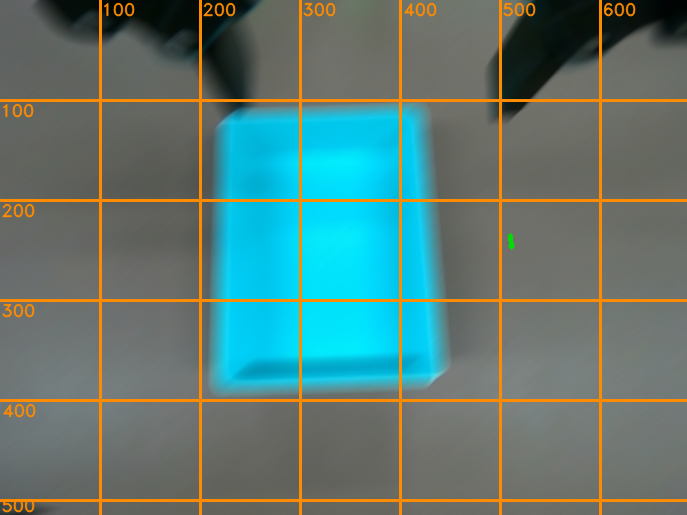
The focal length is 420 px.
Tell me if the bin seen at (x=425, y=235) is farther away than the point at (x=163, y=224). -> No
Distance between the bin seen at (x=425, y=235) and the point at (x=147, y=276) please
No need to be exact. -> Somewhere around 37 cm.
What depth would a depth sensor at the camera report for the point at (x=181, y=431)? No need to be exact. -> It's about 52 cm away.
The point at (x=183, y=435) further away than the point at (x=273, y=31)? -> No
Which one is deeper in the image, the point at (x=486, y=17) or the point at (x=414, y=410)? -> I think the point at (x=486, y=17).
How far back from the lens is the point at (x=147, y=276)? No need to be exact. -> 56 cm or so.
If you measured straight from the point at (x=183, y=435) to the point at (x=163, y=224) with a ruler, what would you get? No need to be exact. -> Close to 28 cm.
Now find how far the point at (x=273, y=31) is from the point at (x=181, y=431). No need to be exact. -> Best guess: 58 cm.
